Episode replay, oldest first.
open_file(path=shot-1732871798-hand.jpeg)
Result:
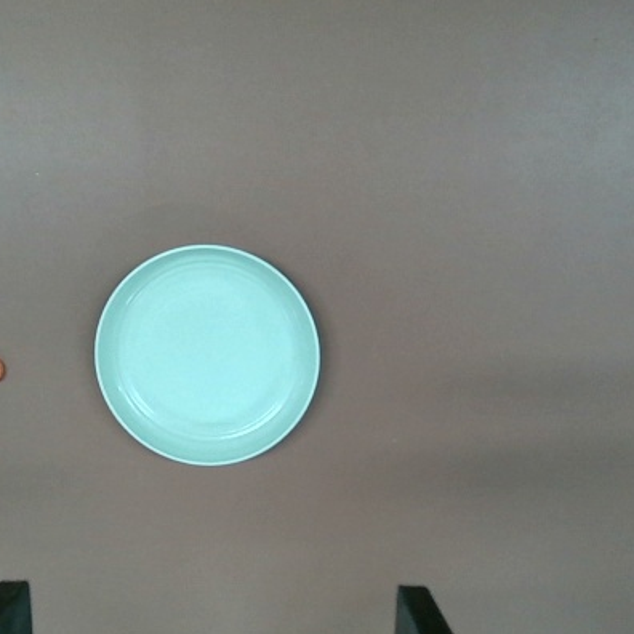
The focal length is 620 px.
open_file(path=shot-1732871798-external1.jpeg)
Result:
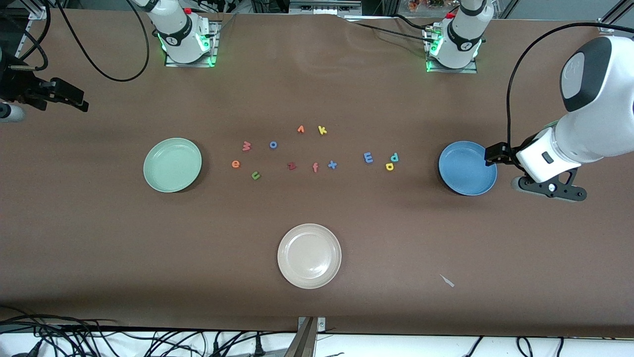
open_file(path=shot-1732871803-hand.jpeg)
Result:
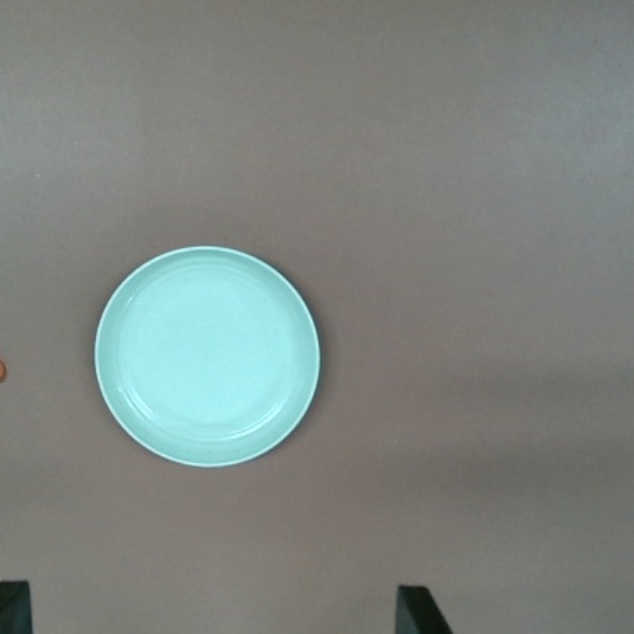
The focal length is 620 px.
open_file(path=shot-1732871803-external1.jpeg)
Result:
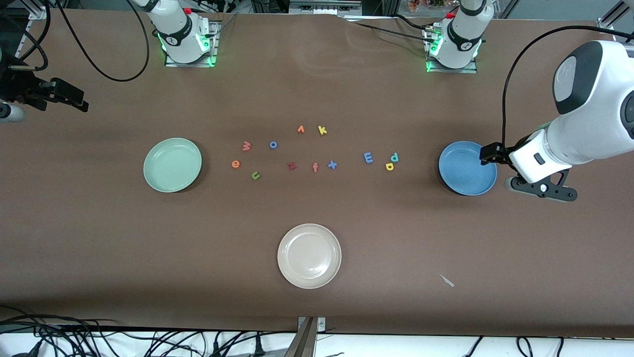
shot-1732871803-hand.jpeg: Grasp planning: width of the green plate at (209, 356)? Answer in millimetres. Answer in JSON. {"answer_mm": 199}
